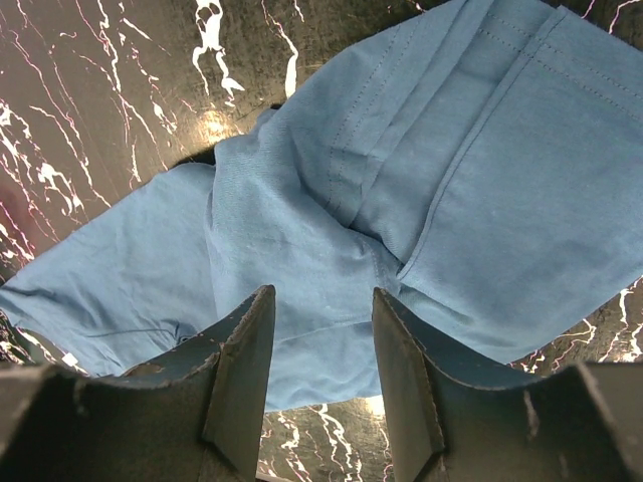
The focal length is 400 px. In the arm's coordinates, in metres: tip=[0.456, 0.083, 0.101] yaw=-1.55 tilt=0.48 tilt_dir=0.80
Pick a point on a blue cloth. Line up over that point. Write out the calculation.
Blue cloth: at (454, 166)
Going straight down, the gripper lands at: (369, 215)
Gap right in the image ~ 0.039 m
Gap up in the image ~ 0.027 m
Image right, in the arm's axes = (cos(yaw), sin(yaw)) = (cos(-1.55), sin(-1.55)) = (0.021, -1.000)
Image up, in the arm's axes = (-sin(yaw), cos(yaw)) = (1.000, 0.021)
Move = gap right * image right + gap up * image up = 0.039 * (0.021, -1.000) + 0.027 * (1.000, 0.021) = (0.028, -0.038) m
New position = tip + move = (0.456, 0.083) + (0.028, -0.038) = (0.484, 0.045) m
Length of the move = sqrt(0.028**2 + (-0.038)**2) = 0.047 m
Lined up to begin with (within 0.02 m)? 0.047 >= 0.02, so no
